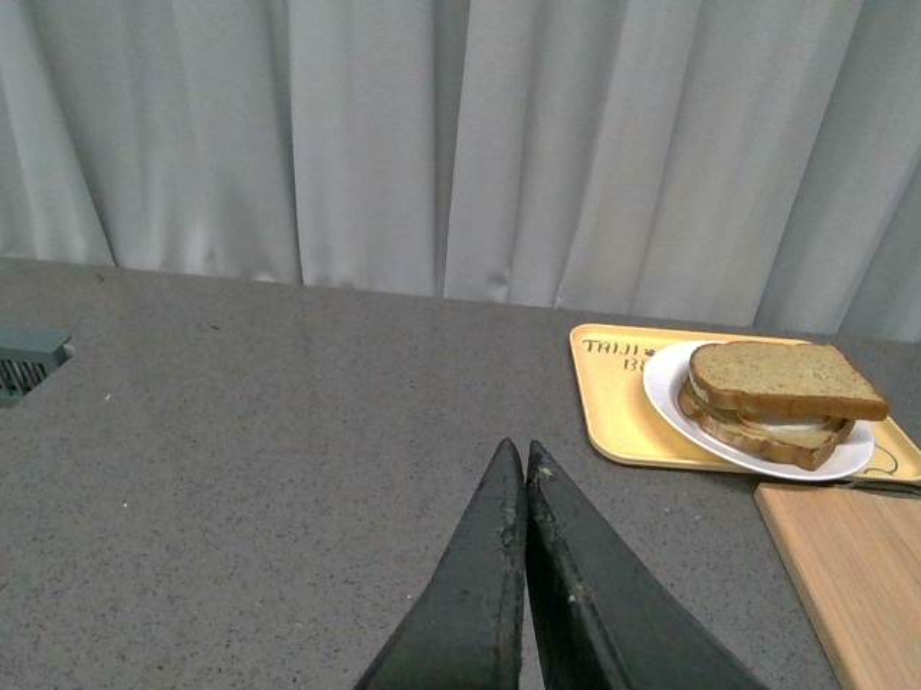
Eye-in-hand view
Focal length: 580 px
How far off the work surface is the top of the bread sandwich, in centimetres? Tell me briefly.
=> It reaches 8.2 centimeters.
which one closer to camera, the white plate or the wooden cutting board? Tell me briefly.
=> The wooden cutting board.
